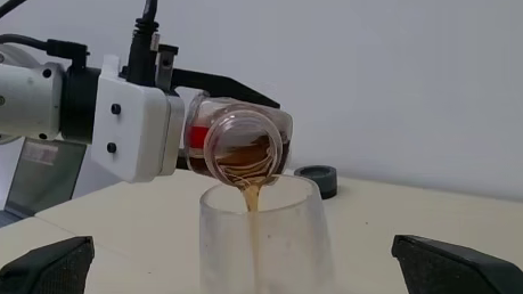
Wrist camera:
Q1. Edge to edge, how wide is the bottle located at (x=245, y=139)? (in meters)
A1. 0.058 m

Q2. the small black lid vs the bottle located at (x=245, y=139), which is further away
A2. the small black lid

